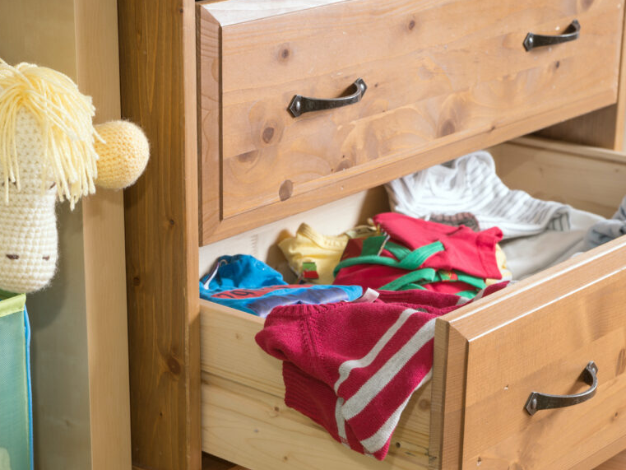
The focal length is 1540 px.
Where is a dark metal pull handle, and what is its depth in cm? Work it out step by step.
Location: (326, 104)
Edges: (287, 109), (365, 90)
Size in pixels = sqrt((365 - 287)^2 + (109 - 90)^2) = 80 px
True size: about 9.5 cm
Distance from the camera = focal length * true size / size in pixels = 1540 * 9.5 / 80 = 182.9 cm
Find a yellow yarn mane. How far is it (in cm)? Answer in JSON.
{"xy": [2, 123], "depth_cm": 157.4}
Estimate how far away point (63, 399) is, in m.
1.807
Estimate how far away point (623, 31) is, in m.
2.336
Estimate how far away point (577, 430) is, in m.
1.772
